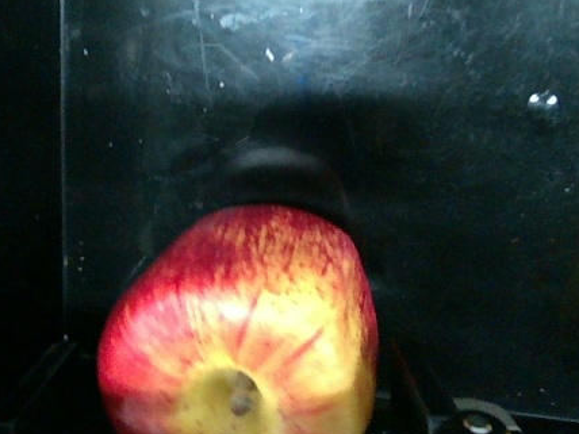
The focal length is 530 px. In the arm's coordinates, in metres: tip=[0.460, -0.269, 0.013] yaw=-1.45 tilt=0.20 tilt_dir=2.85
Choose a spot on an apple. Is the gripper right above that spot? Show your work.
Apple: pixel (241, 350)
Where the gripper would land: (245, 322)
Gap right in the image ~ 0.008 m
Gap up in the image ~ 0.032 m (measured parallel to the ground, though from here the point appears below the landing spot)
Image right, in the arm's axes = (cos(yaw), sin(yaw)) = (cos(-1.45), sin(-1.45)) = (0.121, -0.993)
Image up, in the arm's axes = (-sin(yaw), cos(yaw)) = (0.993, 0.121)
Move = gap right * image right + gap up * image up = 0.008 * (0.121, -0.993) + 0.032 * (0.993, 0.121) = (0.033, -0.004) m
Target = tip + move = (0.460, -0.269) + (0.033, -0.004) = (0.493, -0.273) m
Length of the move = sqrt(0.033**2 + (-0.004)**2) = 0.033 m
Lined up (within 0.02 m)? 0.033 >= 0.02, so no
